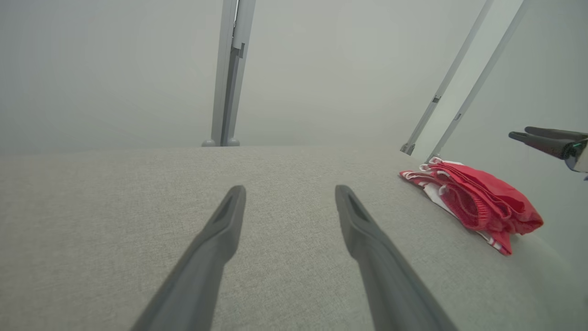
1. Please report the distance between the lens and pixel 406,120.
The depth is 43.6 inches.
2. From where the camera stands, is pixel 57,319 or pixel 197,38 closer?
It looks like pixel 57,319 is nearer.
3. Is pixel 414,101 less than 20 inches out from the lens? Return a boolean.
False
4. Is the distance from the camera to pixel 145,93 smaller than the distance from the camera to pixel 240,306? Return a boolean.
False
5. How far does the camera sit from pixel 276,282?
7.2 inches, roughly.
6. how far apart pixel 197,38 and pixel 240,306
About 22.0 inches, straight-line.
